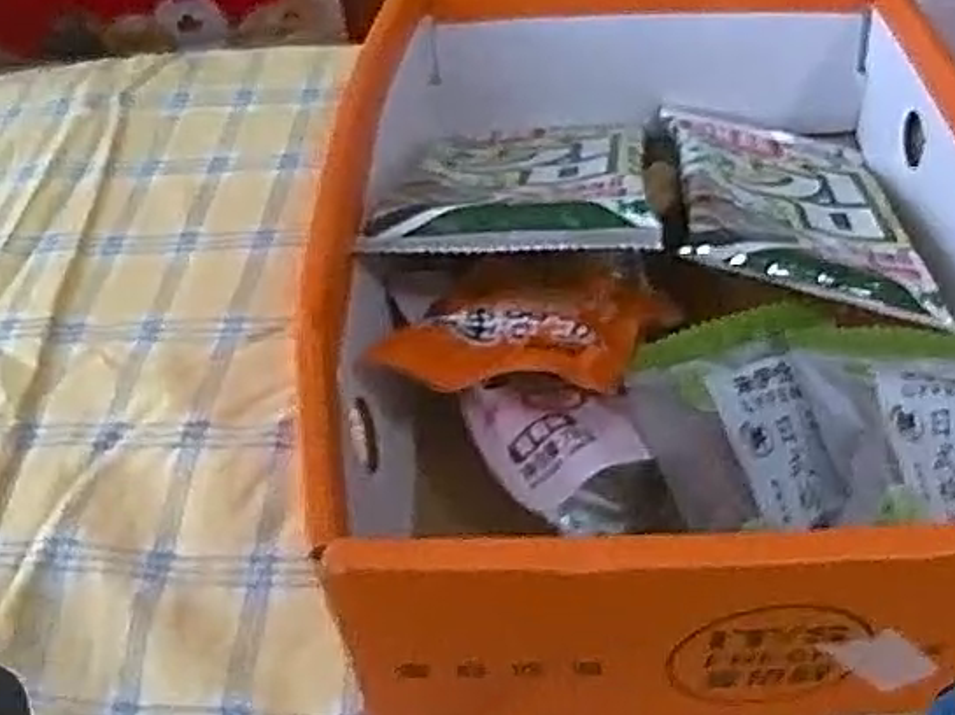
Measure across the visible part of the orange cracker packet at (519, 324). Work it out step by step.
Real size ≈ 6.2 cm
Edges: (414, 323), (665, 326)
Size in pixels = √((665 - 414)² + (326 - 323)²) = 251 px
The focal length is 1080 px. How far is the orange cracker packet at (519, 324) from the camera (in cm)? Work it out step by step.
Depth = focal length · real size / size in pixels = 1080 · 6.2 / 251 = 26.7 cm
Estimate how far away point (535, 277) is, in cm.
27.6
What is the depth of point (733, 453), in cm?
24.9
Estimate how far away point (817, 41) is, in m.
0.371
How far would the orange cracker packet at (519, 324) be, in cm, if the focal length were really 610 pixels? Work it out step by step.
Depth = focal length · real size / size in pixels = 610 · 6.2 / 251 = 15.1 cm
